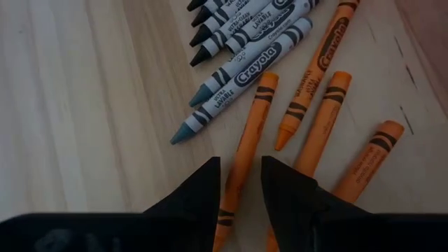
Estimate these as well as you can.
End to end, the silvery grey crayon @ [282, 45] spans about 3.5in.
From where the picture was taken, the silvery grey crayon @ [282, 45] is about 4.2in away.
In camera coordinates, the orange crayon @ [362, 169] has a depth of 3.8in.
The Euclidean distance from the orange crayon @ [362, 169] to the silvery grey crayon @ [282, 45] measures 2.6in.
